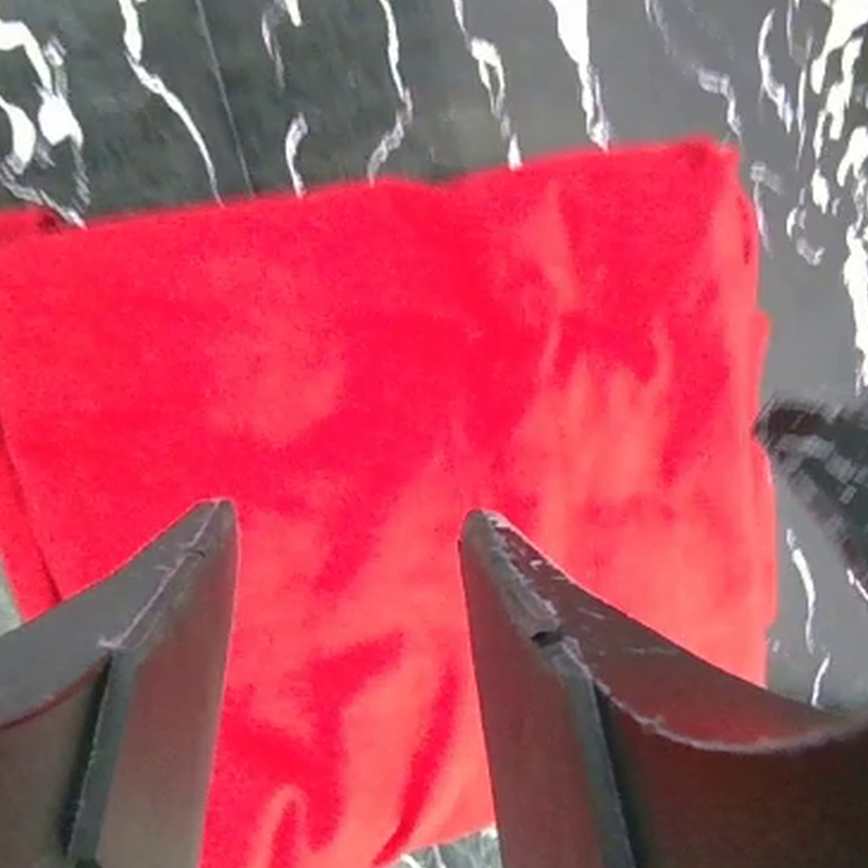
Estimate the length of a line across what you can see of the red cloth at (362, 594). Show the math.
Real size ≈ 20.0 cm
Endpoints: (324, 192), (388, 859)
Apparent size = √((388 − 324)² + (859 − 192)²) = 670 px
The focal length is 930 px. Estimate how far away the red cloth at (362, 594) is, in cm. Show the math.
Distance from the camera = focal length × real size / apparent size = 930 × 20.0 / 670 = 27.8 cm
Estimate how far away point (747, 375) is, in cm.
31.2
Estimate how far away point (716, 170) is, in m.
0.299
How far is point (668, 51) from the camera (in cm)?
32.9
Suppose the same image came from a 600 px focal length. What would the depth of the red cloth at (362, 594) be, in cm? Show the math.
Distance from the camera = focal length × real size / apparent size = 600 × 20.0 / 670 = 17.9 cm
